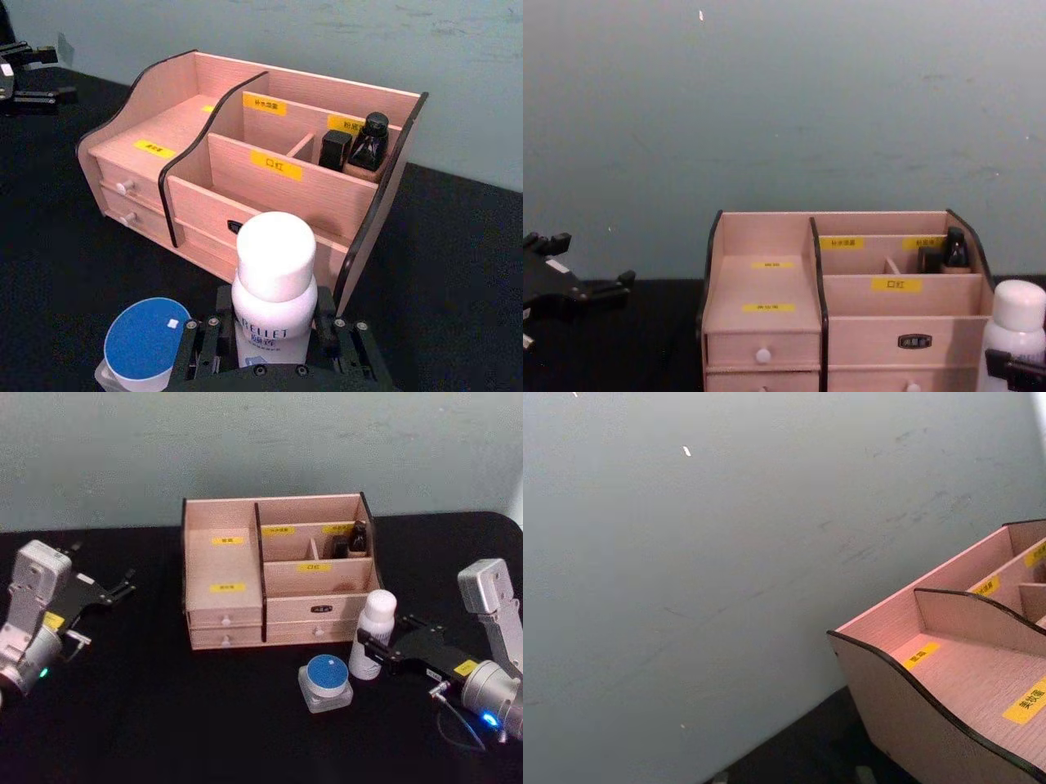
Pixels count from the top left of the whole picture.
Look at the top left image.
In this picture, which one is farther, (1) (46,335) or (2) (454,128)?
(2) (454,128)

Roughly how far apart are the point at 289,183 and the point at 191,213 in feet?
0.294

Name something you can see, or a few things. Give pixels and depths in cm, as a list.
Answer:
- facial cleanser (275,287): 12.8 cm

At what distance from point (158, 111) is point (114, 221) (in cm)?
13.6

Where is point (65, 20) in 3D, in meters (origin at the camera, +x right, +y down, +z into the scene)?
(-0.417, -0.377, 0.684)

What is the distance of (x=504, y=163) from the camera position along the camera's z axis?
394 millimetres

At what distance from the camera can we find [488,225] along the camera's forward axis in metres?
0.350

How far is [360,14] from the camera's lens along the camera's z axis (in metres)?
0.386

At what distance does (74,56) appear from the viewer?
73.6 centimetres

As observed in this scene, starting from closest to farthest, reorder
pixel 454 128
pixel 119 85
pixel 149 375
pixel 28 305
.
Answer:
pixel 149 375 < pixel 28 305 < pixel 454 128 < pixel 119 85

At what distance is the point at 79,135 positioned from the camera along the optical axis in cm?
51.5

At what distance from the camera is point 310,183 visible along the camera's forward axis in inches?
10.34

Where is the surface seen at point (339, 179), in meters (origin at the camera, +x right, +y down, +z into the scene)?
(0.061, -0.012, 0.245)

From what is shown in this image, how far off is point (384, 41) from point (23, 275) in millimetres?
466

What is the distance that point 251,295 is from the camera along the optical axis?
137mm

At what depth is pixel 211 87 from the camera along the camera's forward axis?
41.3 cm

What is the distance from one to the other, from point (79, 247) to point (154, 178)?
0.125m

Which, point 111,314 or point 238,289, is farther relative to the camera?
point 111,314
